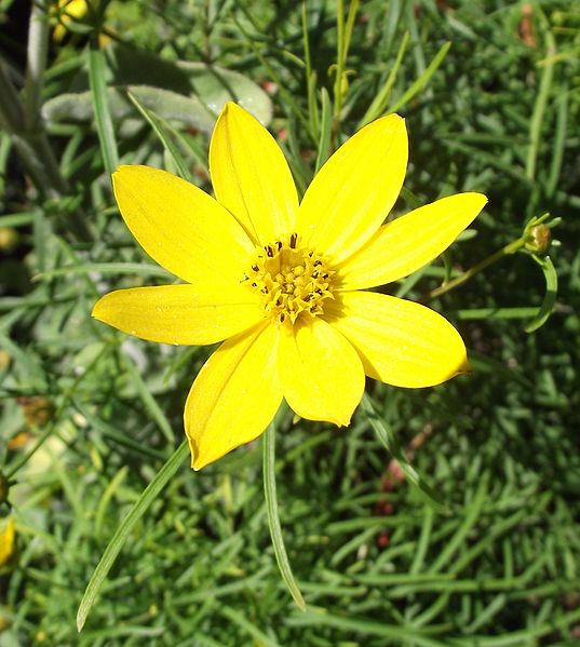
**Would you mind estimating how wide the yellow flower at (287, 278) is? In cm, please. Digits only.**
5

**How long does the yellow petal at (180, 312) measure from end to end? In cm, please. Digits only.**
2

